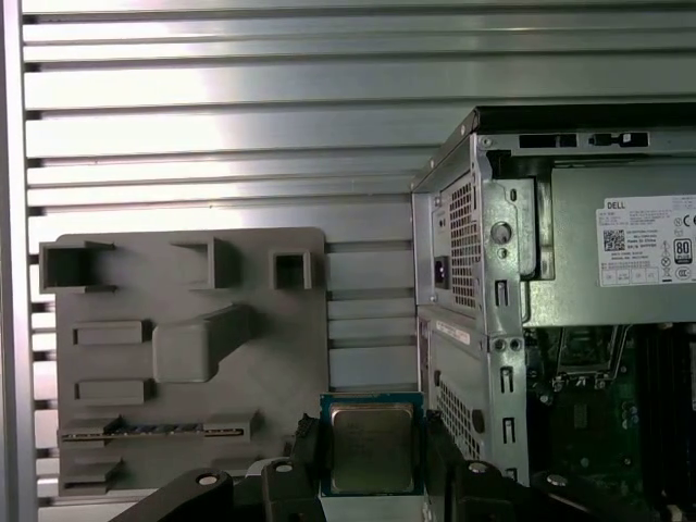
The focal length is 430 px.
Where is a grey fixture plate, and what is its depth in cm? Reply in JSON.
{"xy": [186, 360], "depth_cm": 20.9}
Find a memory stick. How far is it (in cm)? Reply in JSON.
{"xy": [153, 430], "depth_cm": 33.4}
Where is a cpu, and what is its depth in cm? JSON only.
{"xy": [372, 446], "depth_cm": 15.0}
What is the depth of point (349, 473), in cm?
15.0
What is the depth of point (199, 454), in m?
0.346
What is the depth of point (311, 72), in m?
0.360
